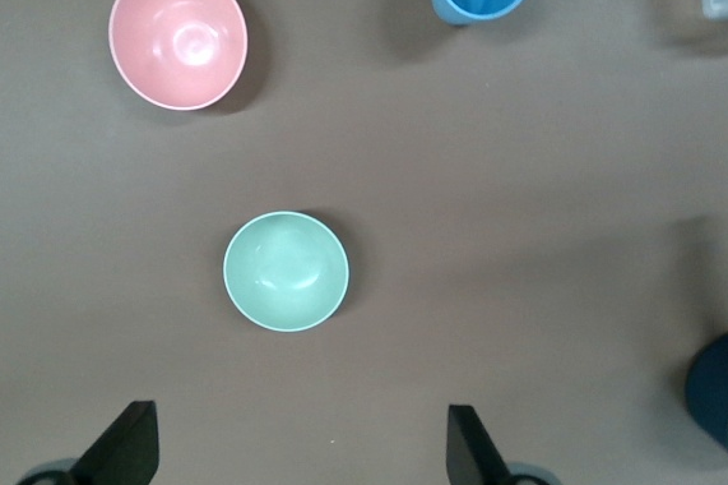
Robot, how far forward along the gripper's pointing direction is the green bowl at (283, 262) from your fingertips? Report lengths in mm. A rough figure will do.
421 mm.
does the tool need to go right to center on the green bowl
No.
